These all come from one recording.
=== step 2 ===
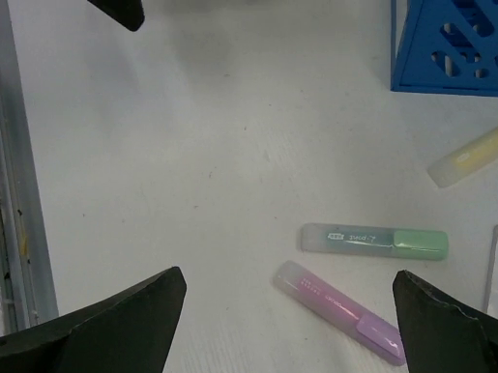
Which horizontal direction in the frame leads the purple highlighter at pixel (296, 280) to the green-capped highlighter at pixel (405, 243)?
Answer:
right
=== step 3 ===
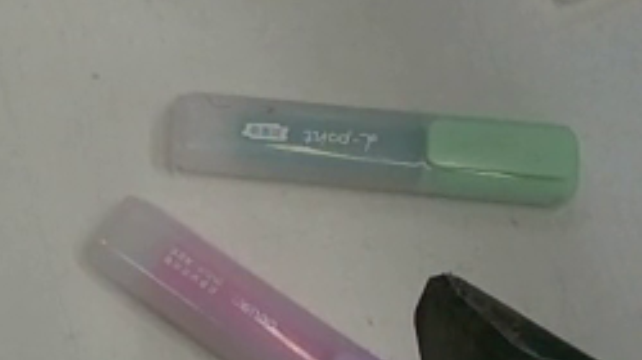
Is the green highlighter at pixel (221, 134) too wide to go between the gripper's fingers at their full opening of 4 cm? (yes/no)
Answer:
no
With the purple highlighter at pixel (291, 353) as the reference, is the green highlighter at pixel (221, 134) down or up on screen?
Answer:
up
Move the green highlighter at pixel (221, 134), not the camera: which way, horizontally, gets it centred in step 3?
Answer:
right
